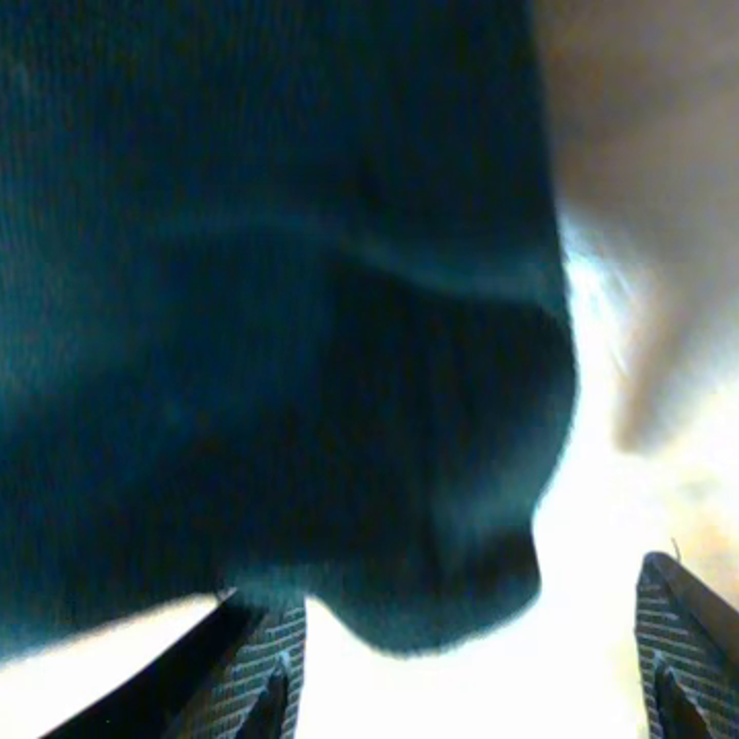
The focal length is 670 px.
Compute the up-down displacement of the black fabric at pixel x=196, y=378 from the gripper's pointing axis in the tool frame. In mm, please. A rough figure will do. Spell it out. Thirty-five millimetres up
Looking at the image, is the black fabric at pixel x=196, y=378 situated on the gripper's left or right? Left
